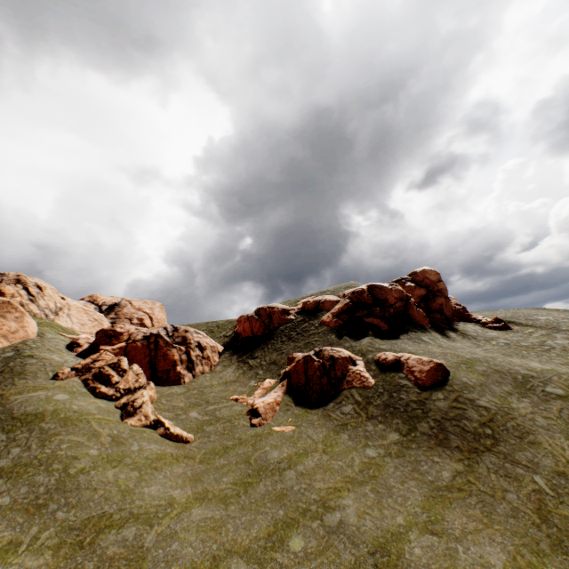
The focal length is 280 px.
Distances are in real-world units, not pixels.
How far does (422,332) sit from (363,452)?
1717 centimetres

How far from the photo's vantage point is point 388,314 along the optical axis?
30.1 m

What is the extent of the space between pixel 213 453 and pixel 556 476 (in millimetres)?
16935

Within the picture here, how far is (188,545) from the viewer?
426 inches

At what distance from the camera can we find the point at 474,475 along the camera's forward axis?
13.7m

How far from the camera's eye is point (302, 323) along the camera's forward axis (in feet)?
109

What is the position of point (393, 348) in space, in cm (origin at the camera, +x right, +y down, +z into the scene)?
(947, 560, 2473)

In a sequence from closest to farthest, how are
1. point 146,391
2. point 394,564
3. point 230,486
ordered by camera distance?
point 394,564 < point 230,486 < point 146,391

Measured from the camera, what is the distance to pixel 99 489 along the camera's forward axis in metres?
12.5

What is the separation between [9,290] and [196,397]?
39.8 metres

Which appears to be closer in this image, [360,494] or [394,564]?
[394,564]

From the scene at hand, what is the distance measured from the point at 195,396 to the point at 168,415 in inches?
143

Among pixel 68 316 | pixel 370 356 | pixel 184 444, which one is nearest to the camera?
pixel 184 444

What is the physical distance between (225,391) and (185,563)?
1498 cm

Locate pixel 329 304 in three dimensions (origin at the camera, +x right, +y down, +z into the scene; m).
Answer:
(5.31, 2.36, 33.62)

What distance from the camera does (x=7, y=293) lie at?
4206 cm

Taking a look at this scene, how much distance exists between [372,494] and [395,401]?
7.10m

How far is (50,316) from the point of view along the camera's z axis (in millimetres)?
45469

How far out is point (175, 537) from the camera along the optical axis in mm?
11047

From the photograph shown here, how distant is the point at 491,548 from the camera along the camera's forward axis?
34.3 feet

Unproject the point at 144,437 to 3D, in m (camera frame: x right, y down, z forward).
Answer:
(-8.09, 8.86, 16.44)

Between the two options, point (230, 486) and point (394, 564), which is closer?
point (394, 564)
